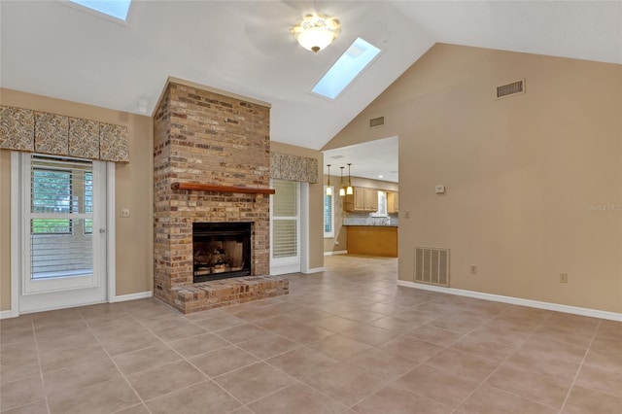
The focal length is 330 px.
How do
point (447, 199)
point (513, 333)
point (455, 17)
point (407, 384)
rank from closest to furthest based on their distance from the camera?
point (407, 384)
point (513, 333)
point (455, 17)
point (447, 199)

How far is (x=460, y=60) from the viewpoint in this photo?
16.6 feet

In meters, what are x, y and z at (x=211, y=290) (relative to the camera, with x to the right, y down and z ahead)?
(-1.28, 1.06, 4.28)

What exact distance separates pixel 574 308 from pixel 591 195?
137cm

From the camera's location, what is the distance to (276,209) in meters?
6.77

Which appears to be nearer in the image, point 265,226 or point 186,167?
point 186,167

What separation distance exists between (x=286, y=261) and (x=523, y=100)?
4841 millimetres

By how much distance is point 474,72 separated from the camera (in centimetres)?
492

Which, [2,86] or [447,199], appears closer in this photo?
[2,86]

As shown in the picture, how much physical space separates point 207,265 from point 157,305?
2.82ft

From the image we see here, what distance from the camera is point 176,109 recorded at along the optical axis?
441 centimetres

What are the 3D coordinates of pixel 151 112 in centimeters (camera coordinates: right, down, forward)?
(-232, -137, 484)

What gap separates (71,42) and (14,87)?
3.26 feet

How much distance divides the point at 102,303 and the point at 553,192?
6.06m

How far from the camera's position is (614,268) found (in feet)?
12.5

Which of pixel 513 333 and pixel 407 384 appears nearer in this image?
pixel 407 384

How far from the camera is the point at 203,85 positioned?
4.62 m

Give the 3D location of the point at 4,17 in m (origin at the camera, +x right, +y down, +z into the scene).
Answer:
(-2.92, -1.81, 3.19)

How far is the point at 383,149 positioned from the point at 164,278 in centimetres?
466

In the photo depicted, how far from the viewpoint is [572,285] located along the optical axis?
406 cm

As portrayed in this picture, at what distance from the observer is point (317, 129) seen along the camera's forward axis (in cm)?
641

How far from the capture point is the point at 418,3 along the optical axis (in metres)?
4.01

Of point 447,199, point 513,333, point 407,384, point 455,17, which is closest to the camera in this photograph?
point 407,384
